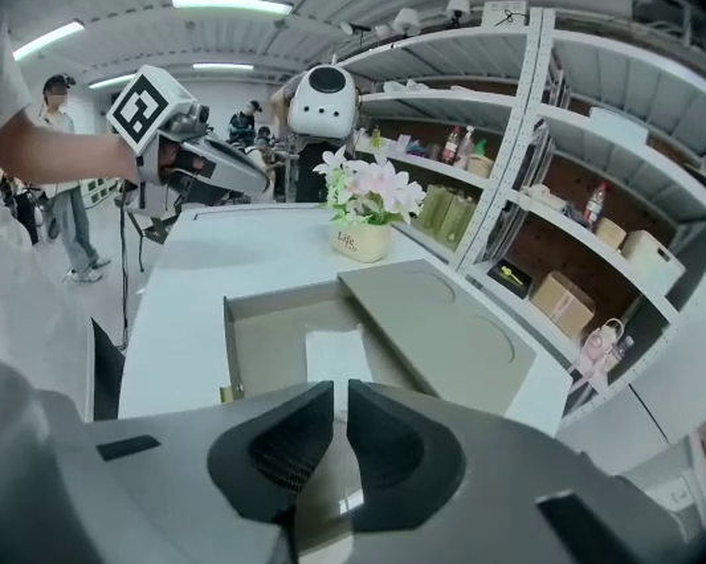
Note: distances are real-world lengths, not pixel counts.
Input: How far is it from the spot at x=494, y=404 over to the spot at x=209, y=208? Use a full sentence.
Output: The distance from the spot at x=494, y=404 to the spot at x=209, y=208 is 28.7 inches.
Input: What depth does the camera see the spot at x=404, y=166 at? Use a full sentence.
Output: The spot at x=404, y=166 is at a depth of 74.0 inches.
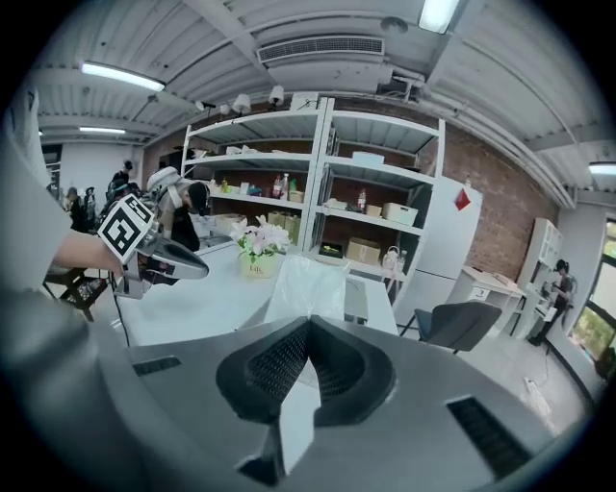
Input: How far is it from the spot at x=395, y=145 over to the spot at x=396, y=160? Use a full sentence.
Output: The distance from the spot at x=395, y=145 to the spot at x=396, y=160 is 7.3 inches.
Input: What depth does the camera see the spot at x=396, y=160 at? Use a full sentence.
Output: The spot at x=396, y=160 is at a depth of 55.5 inches.
